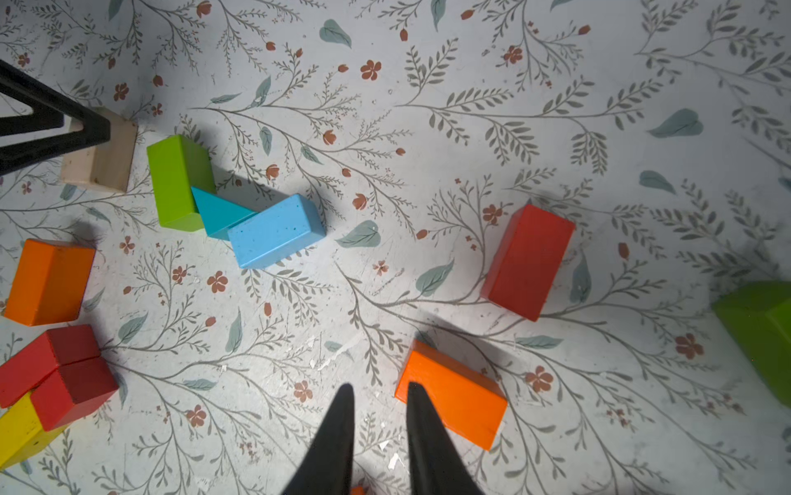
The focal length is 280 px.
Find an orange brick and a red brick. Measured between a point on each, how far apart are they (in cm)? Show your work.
Orange brick: at (452, 394), depth ≈ 16.1 cm
Red brick: at (529, 261), depth ≈ 16.5 cm
Gap across the image ≈ 8.6 cm
Depth gap = 16.5 − 16.1 = 0.4 cm
Total distance = √(gap across the image² + depth gap²) = √(8.6² + 0.4²) = 8.6 cm
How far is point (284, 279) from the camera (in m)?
0.216
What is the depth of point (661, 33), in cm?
19.5
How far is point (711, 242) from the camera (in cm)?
17.6
